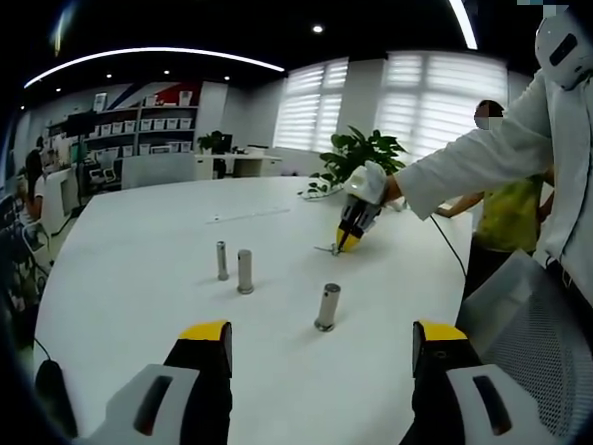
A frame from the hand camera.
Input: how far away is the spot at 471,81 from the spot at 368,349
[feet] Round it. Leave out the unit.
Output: 9
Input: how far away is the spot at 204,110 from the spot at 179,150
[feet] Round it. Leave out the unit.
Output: 4
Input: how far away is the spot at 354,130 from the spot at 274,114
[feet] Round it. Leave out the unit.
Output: 13
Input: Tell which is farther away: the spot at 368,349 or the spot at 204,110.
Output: spot at 204,110
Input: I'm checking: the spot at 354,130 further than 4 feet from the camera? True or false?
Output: false
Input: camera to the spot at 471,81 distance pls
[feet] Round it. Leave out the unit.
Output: 5
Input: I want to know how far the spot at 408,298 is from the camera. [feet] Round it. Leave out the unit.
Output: 1
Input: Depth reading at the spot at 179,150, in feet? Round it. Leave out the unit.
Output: 14
